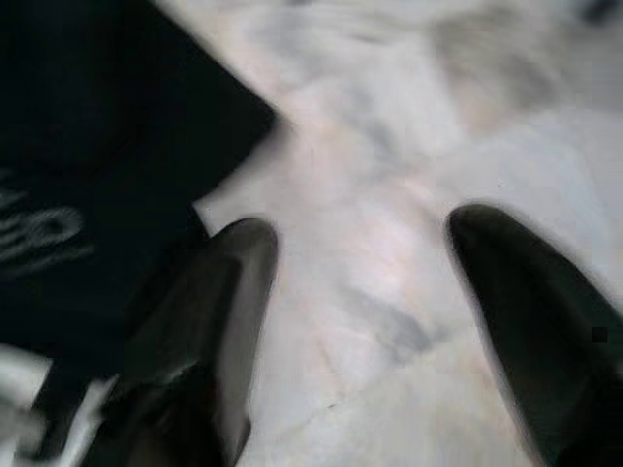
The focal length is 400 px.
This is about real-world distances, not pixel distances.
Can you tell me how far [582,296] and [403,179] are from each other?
0.784 m

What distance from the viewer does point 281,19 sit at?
2.868 ft

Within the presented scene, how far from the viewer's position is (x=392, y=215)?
80.6cm

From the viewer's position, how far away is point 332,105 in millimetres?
842

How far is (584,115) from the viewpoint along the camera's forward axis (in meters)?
0.859

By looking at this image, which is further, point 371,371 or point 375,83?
point 375,83

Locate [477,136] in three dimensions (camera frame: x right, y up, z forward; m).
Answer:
(0.359, 0.202, 0.842)

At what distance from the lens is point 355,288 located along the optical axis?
752 millimetres

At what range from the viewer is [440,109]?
0.850 m

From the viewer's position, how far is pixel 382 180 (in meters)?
0.820

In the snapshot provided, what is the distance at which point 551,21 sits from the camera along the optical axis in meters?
0.895

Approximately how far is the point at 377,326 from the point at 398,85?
519 mm

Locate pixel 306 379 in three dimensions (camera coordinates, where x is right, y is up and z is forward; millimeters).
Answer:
(-10, -269, 697)

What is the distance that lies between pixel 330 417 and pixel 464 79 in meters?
0.754

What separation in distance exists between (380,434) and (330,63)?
2.465ft

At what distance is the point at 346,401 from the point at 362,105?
1.957 ft

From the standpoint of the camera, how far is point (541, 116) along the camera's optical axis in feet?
2.803

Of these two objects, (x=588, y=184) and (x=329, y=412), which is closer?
(x=329, y=412)

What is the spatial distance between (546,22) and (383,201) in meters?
0.583

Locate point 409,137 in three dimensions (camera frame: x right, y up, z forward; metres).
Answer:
(0.210, 0.198, 0.838)
